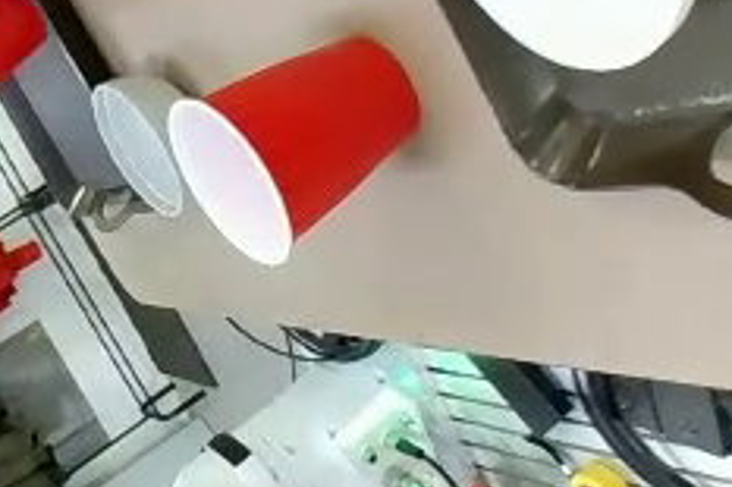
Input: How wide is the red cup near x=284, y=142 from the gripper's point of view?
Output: 7.6 centimeters
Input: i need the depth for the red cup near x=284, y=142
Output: 55.0 centimeters
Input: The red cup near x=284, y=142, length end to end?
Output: 13.2 centimeters
